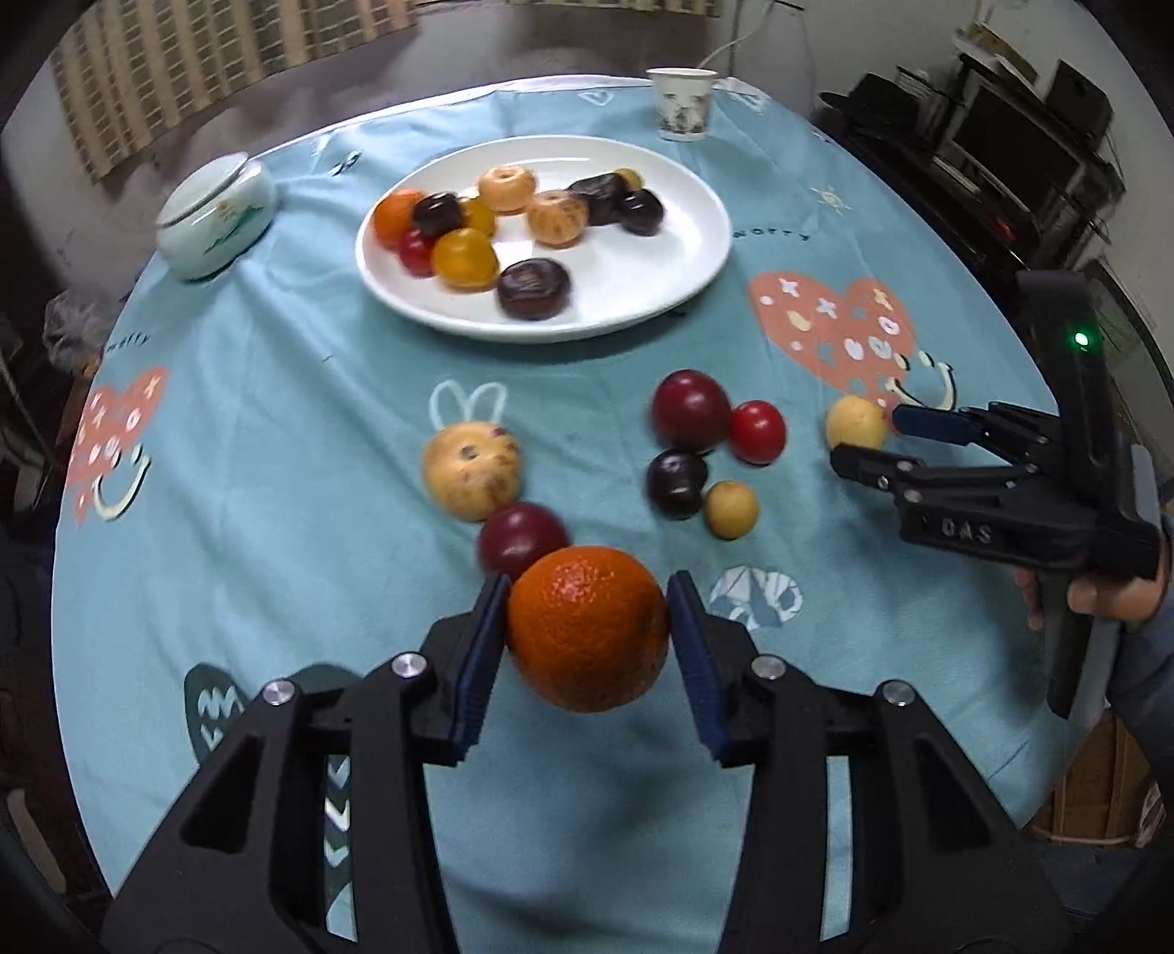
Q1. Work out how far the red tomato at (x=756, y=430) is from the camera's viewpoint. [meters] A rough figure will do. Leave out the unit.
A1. 0.21

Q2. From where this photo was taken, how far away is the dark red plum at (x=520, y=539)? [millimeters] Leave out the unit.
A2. 168

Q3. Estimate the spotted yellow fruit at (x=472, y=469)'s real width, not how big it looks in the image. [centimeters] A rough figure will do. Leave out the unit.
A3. 4

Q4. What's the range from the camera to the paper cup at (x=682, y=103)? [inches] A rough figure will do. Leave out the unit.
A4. 13

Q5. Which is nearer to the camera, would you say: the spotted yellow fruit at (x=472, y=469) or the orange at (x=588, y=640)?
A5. orange

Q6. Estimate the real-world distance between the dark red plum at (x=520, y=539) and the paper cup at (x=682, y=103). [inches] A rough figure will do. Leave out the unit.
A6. 18

